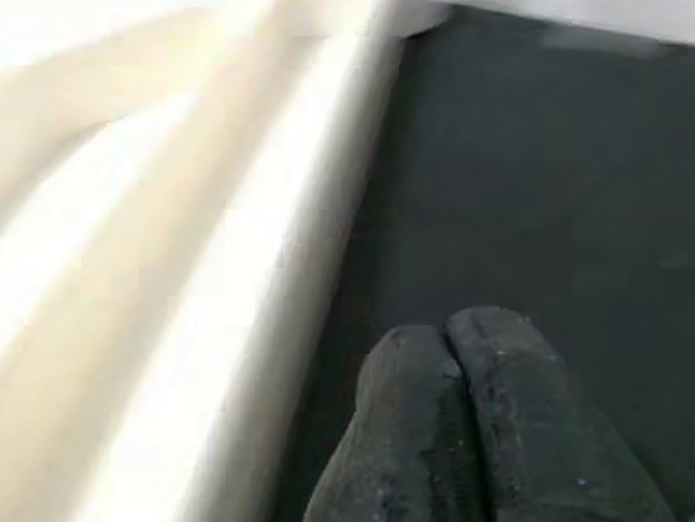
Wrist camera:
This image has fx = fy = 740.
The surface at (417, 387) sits 2.9 inches from the camera.
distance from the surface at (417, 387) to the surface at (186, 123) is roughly 8.0 inches
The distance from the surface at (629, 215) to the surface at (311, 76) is 5.2 inches.
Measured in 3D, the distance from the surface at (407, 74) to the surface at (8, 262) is 8.3 inches.
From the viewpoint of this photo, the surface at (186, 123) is 10.1 inches away.
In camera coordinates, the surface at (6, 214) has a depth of 9.4 inches.
